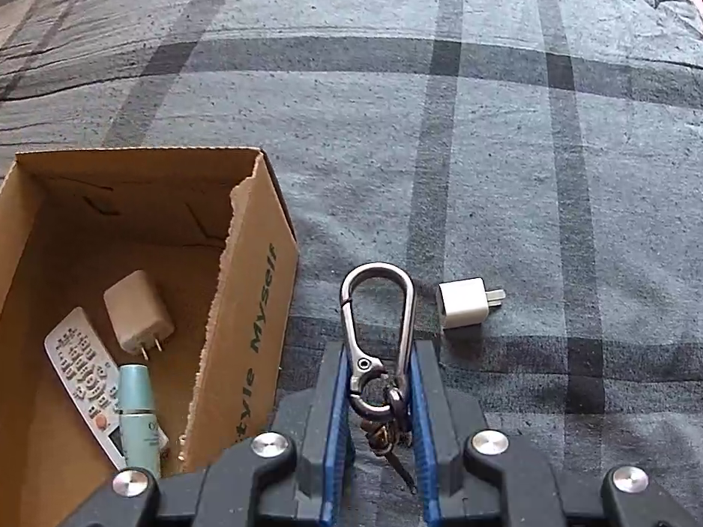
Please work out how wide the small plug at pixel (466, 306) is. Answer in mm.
31 mm
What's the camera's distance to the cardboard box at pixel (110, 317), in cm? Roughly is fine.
29 cm
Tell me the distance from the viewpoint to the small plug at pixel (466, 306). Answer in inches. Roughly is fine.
12 in
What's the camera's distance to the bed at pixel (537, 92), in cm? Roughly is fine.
40 cm
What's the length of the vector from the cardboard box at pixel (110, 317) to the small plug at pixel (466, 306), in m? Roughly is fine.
0.25 m
